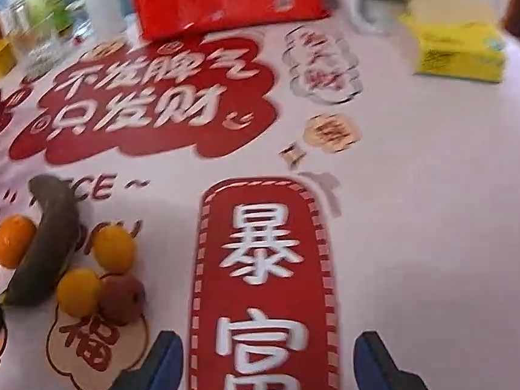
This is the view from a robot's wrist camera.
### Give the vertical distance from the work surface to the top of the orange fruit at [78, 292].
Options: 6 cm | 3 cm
3 cm

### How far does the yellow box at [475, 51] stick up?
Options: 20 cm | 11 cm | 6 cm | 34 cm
6 cm

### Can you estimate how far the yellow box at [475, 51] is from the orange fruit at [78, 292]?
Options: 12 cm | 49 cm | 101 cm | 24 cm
49 cm

